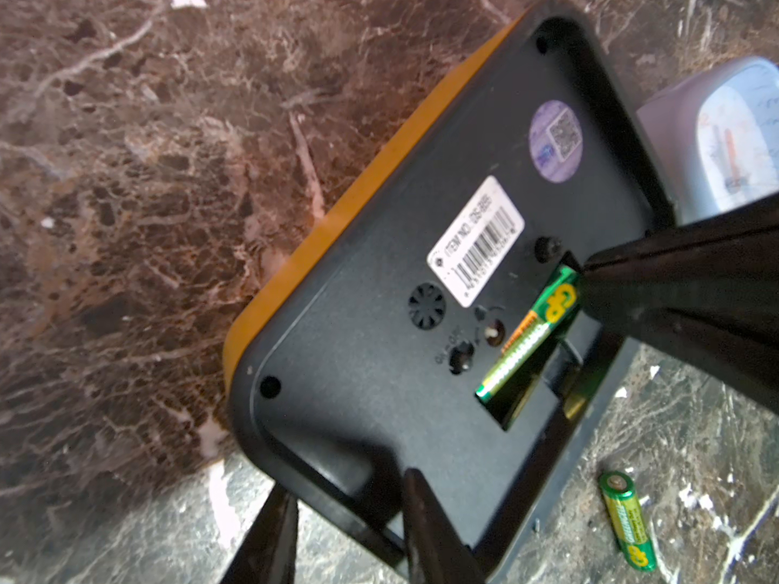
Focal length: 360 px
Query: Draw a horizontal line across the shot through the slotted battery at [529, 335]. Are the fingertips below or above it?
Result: Below.
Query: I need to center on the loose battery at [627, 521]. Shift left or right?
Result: right
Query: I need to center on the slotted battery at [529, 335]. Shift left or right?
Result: right
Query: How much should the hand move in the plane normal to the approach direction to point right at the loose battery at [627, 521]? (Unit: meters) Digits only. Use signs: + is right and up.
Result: 0.135, -0.086
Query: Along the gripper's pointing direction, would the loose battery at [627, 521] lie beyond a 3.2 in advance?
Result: No.
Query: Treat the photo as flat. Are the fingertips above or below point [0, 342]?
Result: Below.
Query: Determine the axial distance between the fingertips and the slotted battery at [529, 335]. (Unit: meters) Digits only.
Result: 0.027
